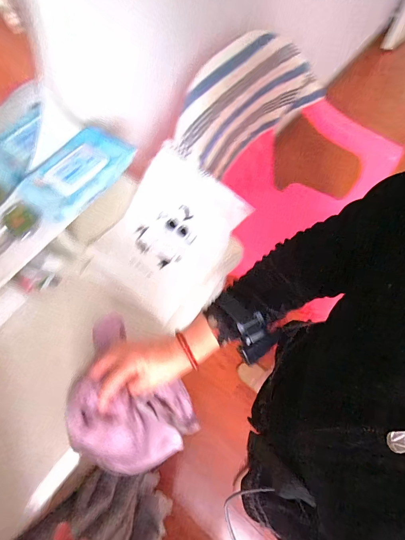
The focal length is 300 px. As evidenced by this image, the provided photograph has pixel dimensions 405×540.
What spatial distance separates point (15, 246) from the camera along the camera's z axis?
0.535m

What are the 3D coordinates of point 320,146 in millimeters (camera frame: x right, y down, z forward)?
(381, -399, 983)

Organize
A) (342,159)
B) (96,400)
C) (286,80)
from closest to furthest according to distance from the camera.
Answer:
1. (96,400)
2. (286,80)
3. (342,159)

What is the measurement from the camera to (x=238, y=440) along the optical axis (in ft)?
3.944

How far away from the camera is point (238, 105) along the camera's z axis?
784mm

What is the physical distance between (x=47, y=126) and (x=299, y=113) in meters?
0.730

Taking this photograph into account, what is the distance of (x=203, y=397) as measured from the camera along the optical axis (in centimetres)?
123.1

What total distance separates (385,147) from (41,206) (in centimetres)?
96.9

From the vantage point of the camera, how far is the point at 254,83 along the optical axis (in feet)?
2.666

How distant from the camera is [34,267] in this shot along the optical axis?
600mm

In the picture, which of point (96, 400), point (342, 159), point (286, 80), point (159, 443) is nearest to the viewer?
point (96, 400)

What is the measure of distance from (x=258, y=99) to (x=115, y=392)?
0.837 m

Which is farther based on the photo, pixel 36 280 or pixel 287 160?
pixel 287 160

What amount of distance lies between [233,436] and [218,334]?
101.1cm

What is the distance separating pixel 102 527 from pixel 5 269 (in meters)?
0.699

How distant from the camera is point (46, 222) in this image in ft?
1.754

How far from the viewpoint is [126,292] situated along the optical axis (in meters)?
0.592

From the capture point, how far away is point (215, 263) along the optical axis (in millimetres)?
645

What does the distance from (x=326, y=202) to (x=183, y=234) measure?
750 millimetres

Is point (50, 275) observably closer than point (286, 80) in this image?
Yes

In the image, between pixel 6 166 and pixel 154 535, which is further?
pixel 154 535

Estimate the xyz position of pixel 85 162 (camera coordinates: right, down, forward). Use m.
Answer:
(-0.210, -0.192, 0.544)

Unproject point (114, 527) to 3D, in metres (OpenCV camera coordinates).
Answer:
(-0.228, 0.664, 0.784)
